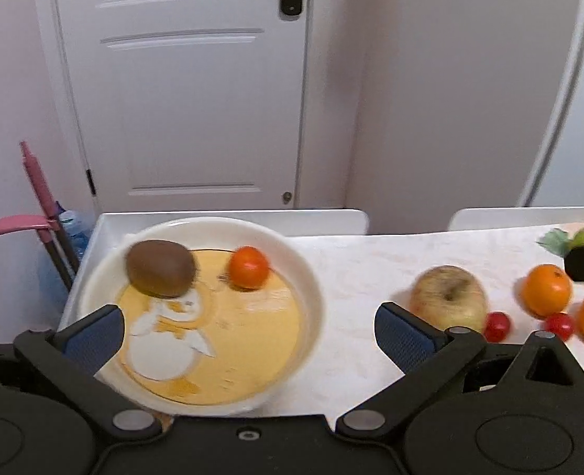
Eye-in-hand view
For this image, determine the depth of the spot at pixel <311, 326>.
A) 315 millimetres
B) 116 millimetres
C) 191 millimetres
A)
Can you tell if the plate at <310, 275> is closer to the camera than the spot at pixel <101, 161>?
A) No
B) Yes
B)
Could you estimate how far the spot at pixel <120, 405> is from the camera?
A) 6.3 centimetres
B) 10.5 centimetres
A)
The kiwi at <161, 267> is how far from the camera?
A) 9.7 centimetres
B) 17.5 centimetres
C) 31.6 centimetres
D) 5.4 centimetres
C)
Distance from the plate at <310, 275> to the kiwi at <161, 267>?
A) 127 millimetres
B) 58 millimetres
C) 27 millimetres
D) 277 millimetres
A)
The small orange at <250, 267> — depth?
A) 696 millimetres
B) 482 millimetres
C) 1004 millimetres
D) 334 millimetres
D)
